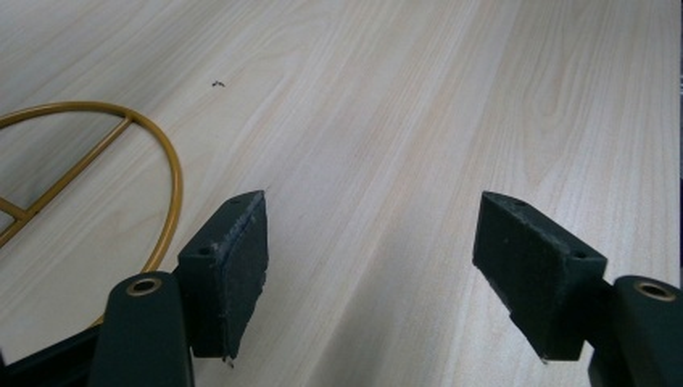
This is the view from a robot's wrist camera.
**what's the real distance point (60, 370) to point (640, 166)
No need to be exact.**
roughly 250 millimetres

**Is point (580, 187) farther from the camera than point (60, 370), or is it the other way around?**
Point (580, 187), I'd say.

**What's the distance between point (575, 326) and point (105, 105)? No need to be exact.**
About 254 millimetres.

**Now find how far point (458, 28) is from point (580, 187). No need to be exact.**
Somewhere around 138 millimetres.

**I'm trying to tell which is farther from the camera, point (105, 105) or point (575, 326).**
That's point (105, 105).

